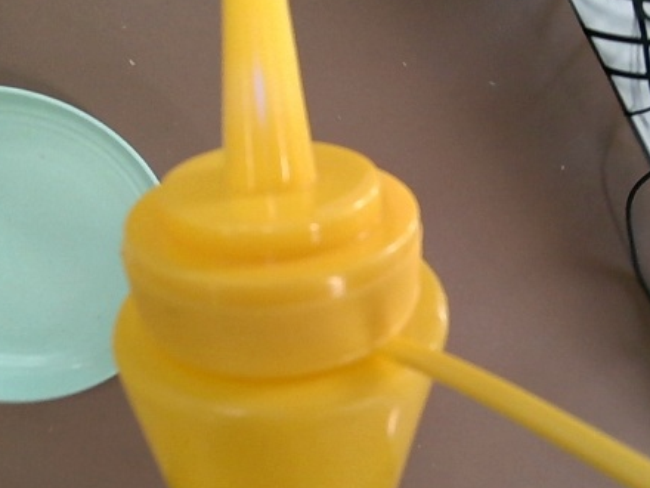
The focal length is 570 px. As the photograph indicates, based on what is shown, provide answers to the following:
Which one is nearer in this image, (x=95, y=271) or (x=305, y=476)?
(x=305, y=476)

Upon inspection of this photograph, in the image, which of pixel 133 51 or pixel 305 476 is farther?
pixel 133 51

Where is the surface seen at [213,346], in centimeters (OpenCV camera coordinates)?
(-1.6, 1.5, 8.4)

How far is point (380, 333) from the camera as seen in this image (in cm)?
9.0

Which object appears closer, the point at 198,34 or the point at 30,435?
the point at 198,34

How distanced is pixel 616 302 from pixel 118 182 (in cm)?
44.2

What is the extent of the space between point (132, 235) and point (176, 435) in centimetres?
3.3

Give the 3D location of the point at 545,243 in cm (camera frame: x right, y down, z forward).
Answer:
(19.2, -0.1, 48.6)

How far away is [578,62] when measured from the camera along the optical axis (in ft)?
1.495

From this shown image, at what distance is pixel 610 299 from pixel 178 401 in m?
0.520

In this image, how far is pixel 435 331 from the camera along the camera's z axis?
350 millimetres

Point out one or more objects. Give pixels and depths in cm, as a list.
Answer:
- yellow squeeze bottle (272,379): 8.6 cm

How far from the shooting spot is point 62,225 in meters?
0.384

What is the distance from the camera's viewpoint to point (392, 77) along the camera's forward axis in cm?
42.2

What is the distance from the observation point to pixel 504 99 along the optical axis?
44.7cm

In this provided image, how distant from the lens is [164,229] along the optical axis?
0.287ft

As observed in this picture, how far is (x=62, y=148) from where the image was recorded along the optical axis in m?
0.371

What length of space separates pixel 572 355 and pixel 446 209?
20.3 cm
